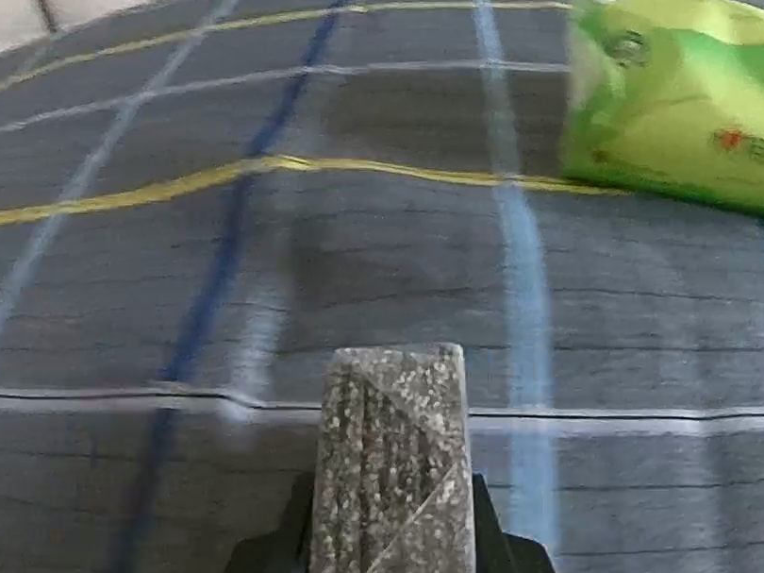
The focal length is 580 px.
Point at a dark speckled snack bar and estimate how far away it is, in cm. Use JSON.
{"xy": [393, 496], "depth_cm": 9.3}
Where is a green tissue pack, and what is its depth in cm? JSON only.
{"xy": [728, 118], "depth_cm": 16.4}
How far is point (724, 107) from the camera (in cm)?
16.4
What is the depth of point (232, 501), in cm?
14.2
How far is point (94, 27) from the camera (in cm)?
45.8
